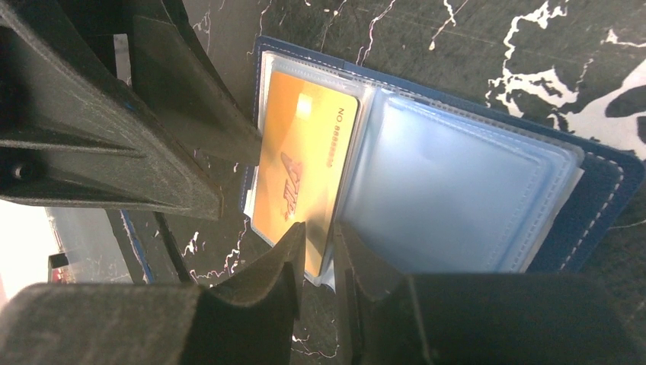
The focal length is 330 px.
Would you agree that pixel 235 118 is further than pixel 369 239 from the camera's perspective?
Yes

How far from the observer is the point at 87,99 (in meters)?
0.112

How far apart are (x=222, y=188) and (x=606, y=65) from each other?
7.90 inches

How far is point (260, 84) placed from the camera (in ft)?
0.578

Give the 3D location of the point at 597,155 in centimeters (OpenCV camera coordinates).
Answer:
(7.5, -0.8, 8.9)

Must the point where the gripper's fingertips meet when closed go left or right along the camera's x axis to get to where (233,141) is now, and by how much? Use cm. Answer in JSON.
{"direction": "left", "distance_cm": 4.0}

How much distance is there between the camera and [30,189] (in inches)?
4.81

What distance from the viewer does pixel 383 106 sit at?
0.414 ft

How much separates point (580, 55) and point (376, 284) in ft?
0.271

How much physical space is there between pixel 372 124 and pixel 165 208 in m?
0.088

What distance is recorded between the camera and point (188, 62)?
6.22 inches

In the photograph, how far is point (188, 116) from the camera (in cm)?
17.0

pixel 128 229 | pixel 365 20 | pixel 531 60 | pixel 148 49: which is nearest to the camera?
pixel 531 60

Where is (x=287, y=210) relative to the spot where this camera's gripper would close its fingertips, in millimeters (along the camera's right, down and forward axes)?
(-10, -5, 17)

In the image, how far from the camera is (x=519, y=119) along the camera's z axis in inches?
3.96

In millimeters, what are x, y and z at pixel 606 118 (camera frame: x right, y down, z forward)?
(75, -18, 87)

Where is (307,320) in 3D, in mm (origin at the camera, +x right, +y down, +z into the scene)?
(-9, 76, 185)

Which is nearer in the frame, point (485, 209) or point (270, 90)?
point (485, 209)

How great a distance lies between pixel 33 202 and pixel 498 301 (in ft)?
0.502

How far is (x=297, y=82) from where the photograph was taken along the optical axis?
0.489 feet

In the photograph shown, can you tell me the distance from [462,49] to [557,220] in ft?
0.201

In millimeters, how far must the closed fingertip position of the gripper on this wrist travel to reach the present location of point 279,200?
27

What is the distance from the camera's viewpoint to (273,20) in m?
0.165

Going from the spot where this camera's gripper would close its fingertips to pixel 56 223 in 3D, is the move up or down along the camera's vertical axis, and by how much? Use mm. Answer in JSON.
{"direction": "down", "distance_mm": 65}

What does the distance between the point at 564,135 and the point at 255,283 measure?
0.094m

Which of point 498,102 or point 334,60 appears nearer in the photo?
point 498,102

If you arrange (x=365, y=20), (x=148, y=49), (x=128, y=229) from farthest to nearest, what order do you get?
1. (x=128, y=229)
2. (x=148, y=49)
3. (x=365, y=20)
